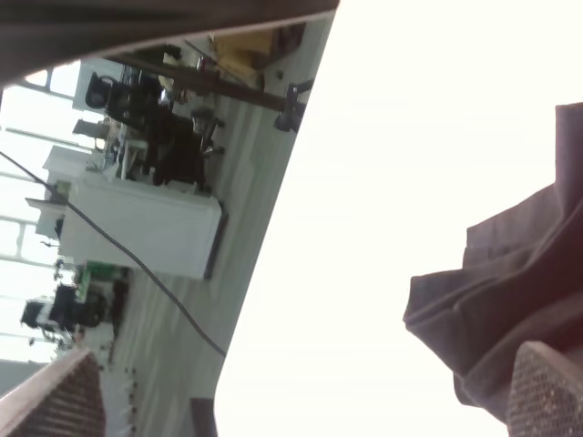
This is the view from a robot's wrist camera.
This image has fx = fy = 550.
Give me the range from the camera to the spot at pixel <454, 205>. [mm]
Answer:
305 mm
is the spot at pixel <546, 68> behind the spot at pixel <331, 47> depth-wise
Answer yes or no.
Answer:
no
How much depth separates the spot at pixel <425, 383> from the spot at pixel <348, 162> (mm)?
Answer:
141 mm
Estimate how far from the lens the spot at pixel <366, 111> is. [mm]
Answer:
428 mm
Checking: how far is the spot at pixel <346, 384> from my camera right now (mm)?
Answer:
387 mm
